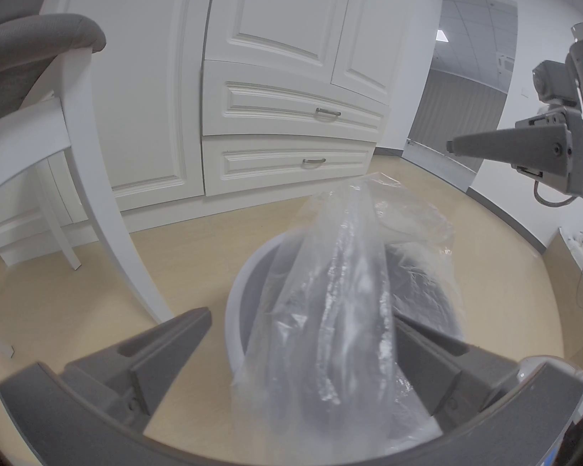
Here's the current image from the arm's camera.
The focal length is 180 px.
1. From the camera, how far is the surface at (421, 178)?
Around 1481 mm.
2. Could you estimate how much farther the surface at (276, 168) is from the camera than the surface at (223, 275)?
Around 175 mm.
3. Can you measure the surface at (185, 273) to the surface at (223, 275)?
Around 94 mm.
4. Of the surface at (178, 166) and the surface at (189, 194), which sits deeper in the scene?
The surface at (189, 194).
5. Kindly provide the distance between the surface at (255, 125) and the surface at (189, 194).
Around 272 mm.
6. How far would I have to move to get from the surface at (276, 168) to the surface at (178, 166) in a straight line?
Around 308 mm.
7. depth of the surface at (255, 125)
Around 450 mm.
